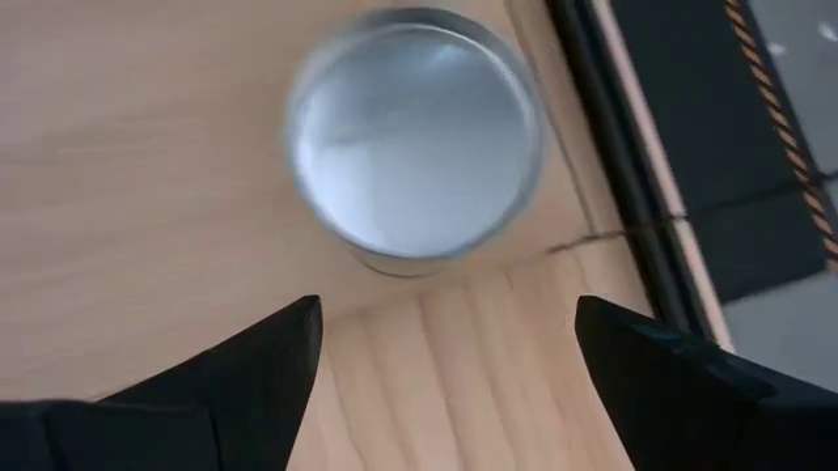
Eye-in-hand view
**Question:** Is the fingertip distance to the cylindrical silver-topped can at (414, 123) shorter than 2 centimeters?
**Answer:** No.

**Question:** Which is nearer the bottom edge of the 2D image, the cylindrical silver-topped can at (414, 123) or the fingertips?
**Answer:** The fingertips.

